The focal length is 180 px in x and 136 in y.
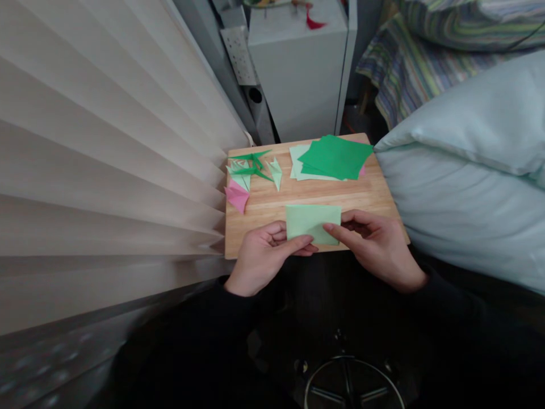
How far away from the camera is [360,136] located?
47.4 centimetres

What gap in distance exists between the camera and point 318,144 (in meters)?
0.497

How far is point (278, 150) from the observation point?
513 mm

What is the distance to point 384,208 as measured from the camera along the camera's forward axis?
1.244 feet

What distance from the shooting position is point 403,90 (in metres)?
0.523

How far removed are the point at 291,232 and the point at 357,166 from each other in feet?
1.068

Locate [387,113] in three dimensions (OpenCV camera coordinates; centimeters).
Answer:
(43.1, -45.5, 63.4)

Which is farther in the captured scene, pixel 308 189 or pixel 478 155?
pixel 308 189

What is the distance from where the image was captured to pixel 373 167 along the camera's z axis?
0.428 meters

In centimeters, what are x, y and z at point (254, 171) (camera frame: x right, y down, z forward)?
(-4.5, -11.3, 48.2)

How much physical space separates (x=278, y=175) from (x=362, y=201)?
0.224m

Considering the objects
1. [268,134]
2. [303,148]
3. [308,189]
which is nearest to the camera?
[308,189]

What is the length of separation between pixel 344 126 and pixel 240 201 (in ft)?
2.885

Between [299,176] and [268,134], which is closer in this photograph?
[299,176]

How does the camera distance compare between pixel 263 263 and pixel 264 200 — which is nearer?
pixel 263 263

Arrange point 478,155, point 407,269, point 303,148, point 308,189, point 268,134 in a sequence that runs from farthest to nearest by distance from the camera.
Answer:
point 268,134 > point 303,148 > point 308,189 > point 478,155 > point 407,269

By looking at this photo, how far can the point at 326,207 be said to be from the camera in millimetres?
219

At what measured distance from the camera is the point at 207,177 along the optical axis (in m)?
0.446

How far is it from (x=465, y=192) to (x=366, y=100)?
1010mm

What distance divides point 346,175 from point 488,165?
0.249m

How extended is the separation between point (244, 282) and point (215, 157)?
41.5cm

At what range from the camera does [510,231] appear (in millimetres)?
228

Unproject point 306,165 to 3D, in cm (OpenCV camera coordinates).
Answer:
(9.3, -13.8, 47.4)
